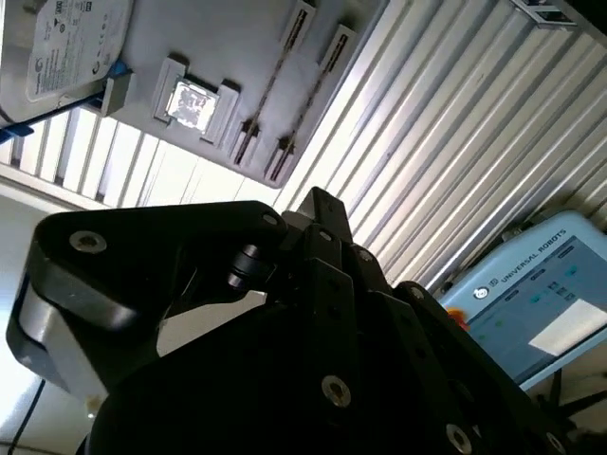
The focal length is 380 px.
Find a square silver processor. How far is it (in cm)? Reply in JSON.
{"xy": [193, 103], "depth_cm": 31.8}
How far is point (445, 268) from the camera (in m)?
0.440
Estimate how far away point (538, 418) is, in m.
0.083
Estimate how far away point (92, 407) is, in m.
0.065
